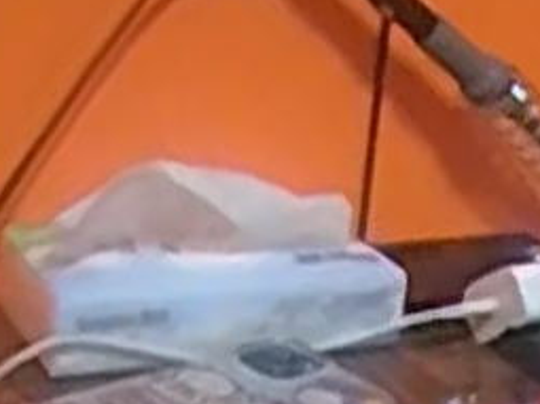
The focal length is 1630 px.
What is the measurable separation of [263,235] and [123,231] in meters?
0.057

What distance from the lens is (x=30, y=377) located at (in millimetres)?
590

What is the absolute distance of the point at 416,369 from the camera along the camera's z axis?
2.169 ft

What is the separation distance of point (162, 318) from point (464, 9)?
0.200 m

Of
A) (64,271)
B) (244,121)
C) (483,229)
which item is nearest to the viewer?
(64,271)

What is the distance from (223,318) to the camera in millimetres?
621

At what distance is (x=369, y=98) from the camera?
0.697m

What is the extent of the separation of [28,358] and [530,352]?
20.3 centimetres

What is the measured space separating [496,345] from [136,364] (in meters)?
0.153

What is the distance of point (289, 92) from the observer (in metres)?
0.675

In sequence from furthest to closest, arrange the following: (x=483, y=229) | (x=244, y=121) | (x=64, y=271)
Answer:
1. (x=483, y=229)
2. (x=244, y=121)
3. (x=64, y=271)

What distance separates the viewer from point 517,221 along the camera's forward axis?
29.31 inches

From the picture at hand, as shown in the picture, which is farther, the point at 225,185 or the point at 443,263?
the point at 443,263

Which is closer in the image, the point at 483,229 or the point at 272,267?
the point at 272,267

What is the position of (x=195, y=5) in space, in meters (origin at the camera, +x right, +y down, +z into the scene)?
(-0.029, -0.076, 0.628)

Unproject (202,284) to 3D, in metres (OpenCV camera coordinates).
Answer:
(-0.026, 0.032, 0.623)

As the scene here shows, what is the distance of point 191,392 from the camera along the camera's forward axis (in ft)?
1.898

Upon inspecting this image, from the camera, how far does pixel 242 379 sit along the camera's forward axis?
59.3cm

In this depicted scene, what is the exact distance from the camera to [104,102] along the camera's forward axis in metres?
0.626

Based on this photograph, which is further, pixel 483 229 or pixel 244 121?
pixel 483 229

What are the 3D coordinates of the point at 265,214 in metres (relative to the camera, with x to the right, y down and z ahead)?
(-0.002, 0.005, 0.620)

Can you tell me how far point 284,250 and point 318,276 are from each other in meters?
0.017

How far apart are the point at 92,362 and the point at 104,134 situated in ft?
0.309
